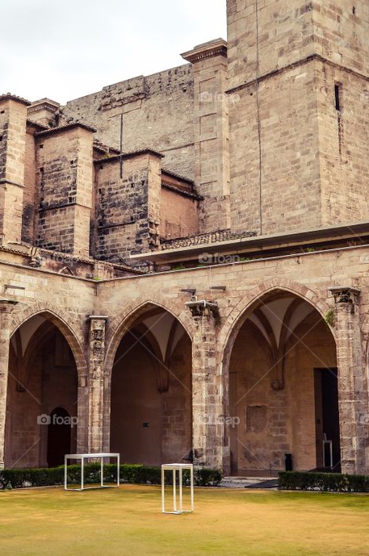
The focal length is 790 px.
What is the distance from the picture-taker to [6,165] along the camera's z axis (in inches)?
812

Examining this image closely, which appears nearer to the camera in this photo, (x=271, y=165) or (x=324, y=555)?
(x=324, y=555)

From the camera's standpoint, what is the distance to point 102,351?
18062 mm

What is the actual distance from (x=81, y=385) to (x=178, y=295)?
3.06m

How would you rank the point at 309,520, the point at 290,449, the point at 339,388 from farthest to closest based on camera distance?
1. the point at 290,449
2. the point at 339,388
3. the point at 309,520

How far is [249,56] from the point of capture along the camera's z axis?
22.0 meters

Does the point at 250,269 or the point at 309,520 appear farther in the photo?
the point at 250,269

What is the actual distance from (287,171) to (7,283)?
8159mm

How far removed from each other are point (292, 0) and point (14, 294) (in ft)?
36.7

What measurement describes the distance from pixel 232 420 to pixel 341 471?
321 centimetres

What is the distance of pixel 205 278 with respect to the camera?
1708 centimetres

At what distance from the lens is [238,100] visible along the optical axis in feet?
72.3

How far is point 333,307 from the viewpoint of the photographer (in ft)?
50.0

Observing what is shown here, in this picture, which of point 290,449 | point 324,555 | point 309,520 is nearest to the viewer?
point 324,555

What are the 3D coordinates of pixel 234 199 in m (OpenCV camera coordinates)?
(1.39, -2.18, 21.81)

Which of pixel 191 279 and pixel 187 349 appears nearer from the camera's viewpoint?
pixel 191 279

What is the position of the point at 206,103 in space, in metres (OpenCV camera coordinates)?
(0.69, -5.52, 24.58)

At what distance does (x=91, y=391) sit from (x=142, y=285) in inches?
104

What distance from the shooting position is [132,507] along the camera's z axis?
11.9 metres

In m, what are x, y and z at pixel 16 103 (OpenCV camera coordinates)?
(-4.62, -4.79, 21.19)

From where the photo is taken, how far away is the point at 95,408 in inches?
701

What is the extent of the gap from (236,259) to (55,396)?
20.7ft

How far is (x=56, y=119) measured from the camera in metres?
27.5
